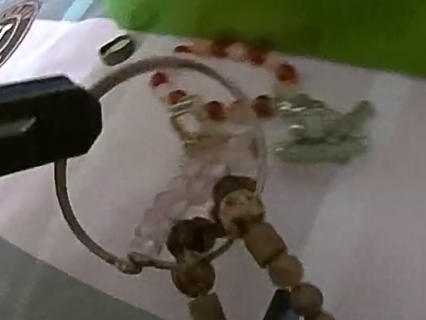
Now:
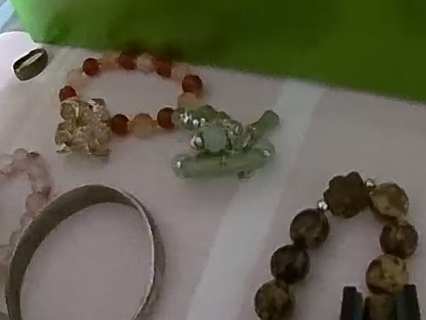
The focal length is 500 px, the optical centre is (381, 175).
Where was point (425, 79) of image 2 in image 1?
out of view
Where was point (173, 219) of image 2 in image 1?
[270, 202]
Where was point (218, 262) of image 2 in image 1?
[315, 243]
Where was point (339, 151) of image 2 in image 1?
out of view
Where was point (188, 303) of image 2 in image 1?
hidden
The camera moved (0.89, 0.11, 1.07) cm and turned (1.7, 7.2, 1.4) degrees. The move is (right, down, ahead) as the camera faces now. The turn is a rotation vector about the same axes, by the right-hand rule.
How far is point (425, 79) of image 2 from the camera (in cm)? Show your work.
In image 1: out of view, so can't triangulate
Estimated depth: about 16.2 cm
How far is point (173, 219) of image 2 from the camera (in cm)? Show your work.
In image 1: (270, 202)
Lens distortion: too large to triangulate
Estimated depth: about 14.9 cm
